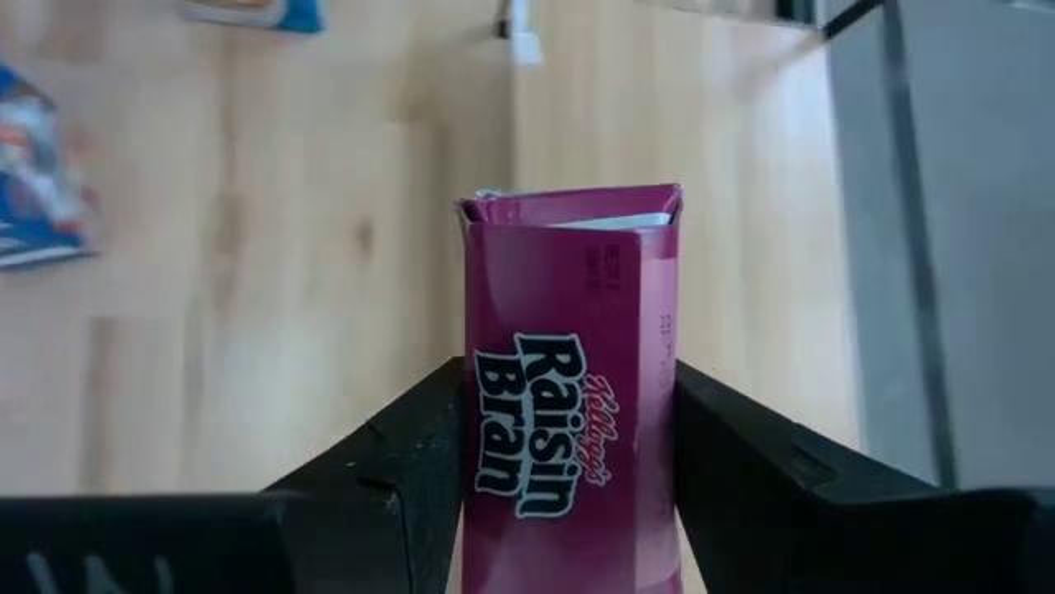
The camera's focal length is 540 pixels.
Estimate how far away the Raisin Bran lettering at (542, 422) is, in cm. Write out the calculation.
True span ≈ 2.9 cm
Opposite edges: (542, 335), (542, 517)
Apparent span = 517 - 335 = 182 px
Distance = focal length * true span / apparent span = 540 * 2.9 / 182 = 8.6 cm
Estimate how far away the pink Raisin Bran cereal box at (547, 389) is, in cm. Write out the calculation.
True span ≈ 3.3 cm
Opposite edges: (467, 389), (671, 389)
Apparent span = 671 - 467 = 204 px
Distance = focal length * true span / apparent span = 540 * 3.3 / 204 = 8.7 cm
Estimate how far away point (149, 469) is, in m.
0.254
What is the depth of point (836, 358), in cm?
30.1
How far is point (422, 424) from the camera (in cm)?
7.4
